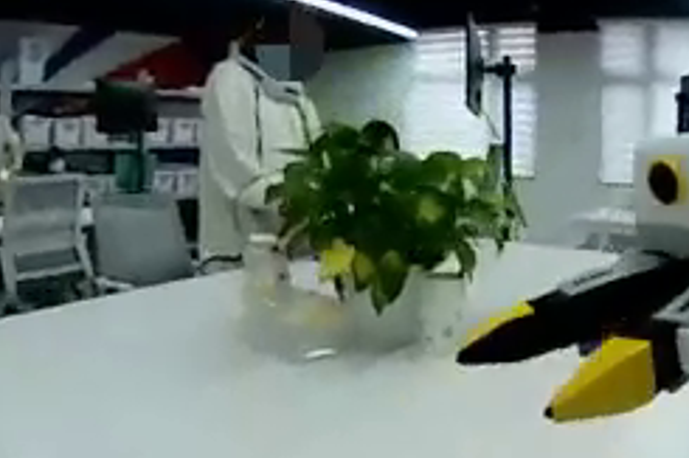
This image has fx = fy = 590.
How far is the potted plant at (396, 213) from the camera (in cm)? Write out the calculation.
True span ≈ 31.3 cm
Opposite edges: (312, 142), (468, 274)
Span in pixels = √((468 - 312)² + (274 - 142)²) = 204 px
Depth = focal length · true span / span in pixels = 590 · 31.3 / 204 = 90.5 cm
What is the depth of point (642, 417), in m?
0.630
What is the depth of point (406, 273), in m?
0.841
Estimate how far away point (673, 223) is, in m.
0.284
